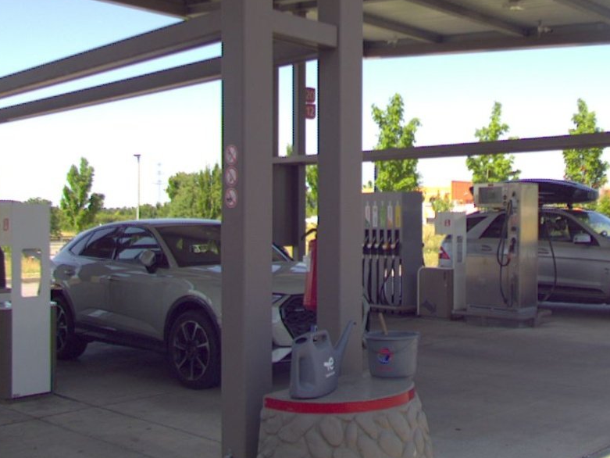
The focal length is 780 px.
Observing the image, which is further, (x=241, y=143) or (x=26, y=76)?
(x=26, y=76)

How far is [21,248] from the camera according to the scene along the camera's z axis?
673 cm

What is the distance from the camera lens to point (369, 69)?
180 inches

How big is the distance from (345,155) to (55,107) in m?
3.64

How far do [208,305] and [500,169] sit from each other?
25.8 metres

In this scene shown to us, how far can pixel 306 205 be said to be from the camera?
15264mm

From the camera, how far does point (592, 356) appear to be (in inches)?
331

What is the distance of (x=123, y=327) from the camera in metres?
8.01

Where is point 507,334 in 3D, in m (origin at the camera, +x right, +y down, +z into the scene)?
(2.76, 1.39, 10.48)

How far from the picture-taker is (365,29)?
4489 mm

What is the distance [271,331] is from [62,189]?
117 ft

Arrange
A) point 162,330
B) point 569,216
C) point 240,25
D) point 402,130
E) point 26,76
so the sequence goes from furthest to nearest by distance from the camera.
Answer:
point 402,130
point 569,216
point 162,330
point 26,76
point 240,25

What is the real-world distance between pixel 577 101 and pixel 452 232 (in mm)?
17689

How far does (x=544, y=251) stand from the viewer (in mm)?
12055

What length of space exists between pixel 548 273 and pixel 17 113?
325 inches

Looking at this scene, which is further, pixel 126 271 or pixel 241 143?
pixel 126 271

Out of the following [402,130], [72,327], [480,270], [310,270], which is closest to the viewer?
[310,270]

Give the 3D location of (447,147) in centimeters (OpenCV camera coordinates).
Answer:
(214, -119, 1160)

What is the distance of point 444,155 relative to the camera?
40.3 ft

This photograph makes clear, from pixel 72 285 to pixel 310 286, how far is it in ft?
15.9

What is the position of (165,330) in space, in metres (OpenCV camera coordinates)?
(-1.28, 0.91, 7.35)

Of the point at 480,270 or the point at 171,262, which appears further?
the point at 480,270

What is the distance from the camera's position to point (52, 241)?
6.78 m
